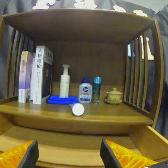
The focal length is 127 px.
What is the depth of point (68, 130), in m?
0.463
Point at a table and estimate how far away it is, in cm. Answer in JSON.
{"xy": [115, 113], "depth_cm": 42.5}
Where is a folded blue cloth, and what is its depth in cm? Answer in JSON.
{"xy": [63, 100], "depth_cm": 53.2}
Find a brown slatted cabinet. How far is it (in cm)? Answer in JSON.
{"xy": [76, 64], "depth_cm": 67.9}
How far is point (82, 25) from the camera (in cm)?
45.0
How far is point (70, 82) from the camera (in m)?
0.689
